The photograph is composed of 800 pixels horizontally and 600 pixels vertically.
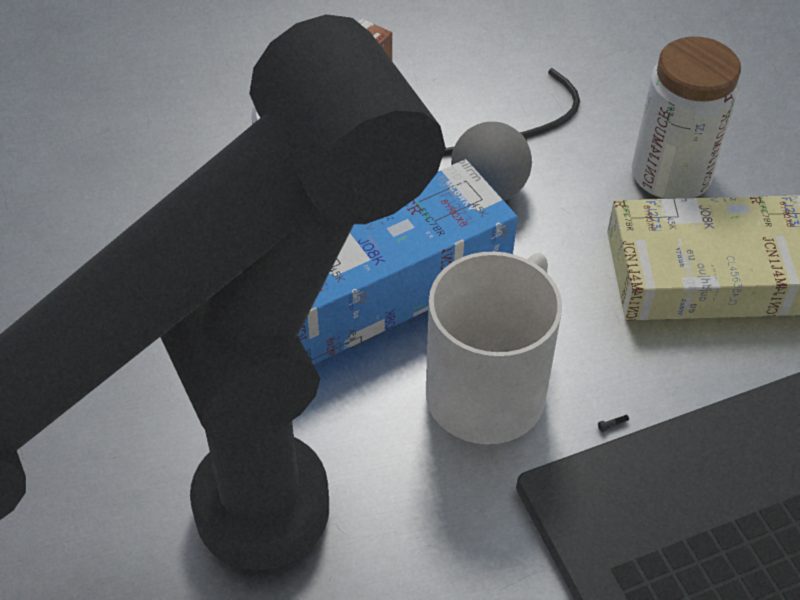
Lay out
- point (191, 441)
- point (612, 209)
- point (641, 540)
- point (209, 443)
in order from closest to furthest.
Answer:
1. point (209, 443)
2. point (641, 540)
3. point (191, 441)
4. point (612, 209)

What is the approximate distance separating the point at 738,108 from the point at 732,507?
41.8cm

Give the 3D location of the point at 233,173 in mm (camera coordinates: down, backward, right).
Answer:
(-61, -581, -80)

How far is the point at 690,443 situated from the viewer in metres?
0.856

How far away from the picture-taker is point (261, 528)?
78.6cm

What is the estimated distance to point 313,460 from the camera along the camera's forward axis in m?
0.818

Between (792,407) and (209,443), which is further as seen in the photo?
(792,407)

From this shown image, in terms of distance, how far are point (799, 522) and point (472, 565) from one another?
22.3 cm

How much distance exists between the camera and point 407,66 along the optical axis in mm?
1121

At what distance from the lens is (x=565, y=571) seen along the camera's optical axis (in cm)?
79.5

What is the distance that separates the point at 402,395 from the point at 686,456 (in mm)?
208

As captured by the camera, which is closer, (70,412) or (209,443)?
(209,443)

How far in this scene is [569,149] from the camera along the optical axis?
105.5cm

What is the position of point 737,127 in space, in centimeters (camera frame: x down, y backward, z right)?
(-15.3, -107.4, 29.9)

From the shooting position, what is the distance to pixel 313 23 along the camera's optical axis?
0.584m

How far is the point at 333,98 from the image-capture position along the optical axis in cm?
55.4

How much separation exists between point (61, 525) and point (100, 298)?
0.282 m
